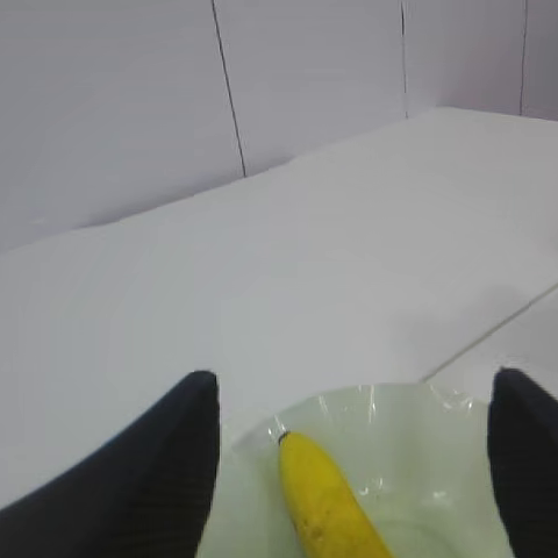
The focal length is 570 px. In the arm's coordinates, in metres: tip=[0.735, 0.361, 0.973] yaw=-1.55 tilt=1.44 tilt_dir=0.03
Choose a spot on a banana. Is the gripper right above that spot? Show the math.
Banana: at (326, 506)
Spot straight below the gripper: below the picture
Gap right in the picture ≈ -0.030 m
Gap up in the picture ≈ 0.120 m
Picture right, in the arm's axes = (cos(yaw), sin(yaw)) = (cos(-1.55), sin(-1.55)) = (0.021, -1.000)
Picture up, in the arm's axes = (-sin(yaw), cos(yaw)) = (1.000, 0.021)
Move = gap right × picture right + gap up × picture up = -0.030 × (0.021, -1.000) + 0.120 × (1.000, 0.021) = (0.119, 0.033) m
Goal = tip + move = (0.735, 0.361) + (0.119, 0.033) = (0.854, 0.394) m
Distance to move = √(0.119² + 0.033²) = 0.123 m
Lined up (within 0.02 m)? 0.123 ≥ 0.02, so no
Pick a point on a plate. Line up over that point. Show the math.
Plate: at (436, 431)
Spot straight below the gripper: below the picture
Gap right in the picture ≈ 0.039 m
Gap up in the picture ≈ 0.178 m
Picture right, in the arm's axes = (cos(yaw), sin(yaw)) = (cos(-1.55), sin(-1.55)) = (0.021, -1.000)
Picture up, in the arm's axes = (-sin(yaw), cos(yaw)) = (1.000, 0.021)
Move = gap right × picture right + gap up × picture up = 0.039 × (0.021, -1.000) + 0.178 × (1.000, 0.021) = (0.179, -0.035) m
Goal = tip + move = (0.735, 0.361) + (0.179, -0.035) = (0.914, 0.326) m
Distance to move = √(0.179² + (-0.035)²) = 0.182 m
Lined up to begin with (within 0.02 m)? 0.182 ≥ 0.02, so no
